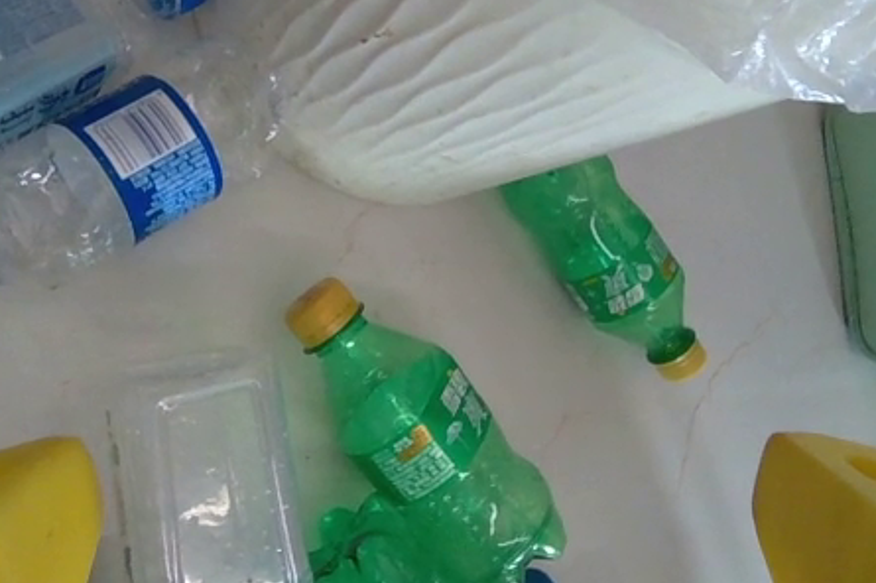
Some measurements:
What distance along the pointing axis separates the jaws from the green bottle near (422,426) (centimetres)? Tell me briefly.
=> Around 17.4 cm to go.
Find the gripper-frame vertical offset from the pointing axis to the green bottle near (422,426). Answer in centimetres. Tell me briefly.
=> It's 15.3 cm down.
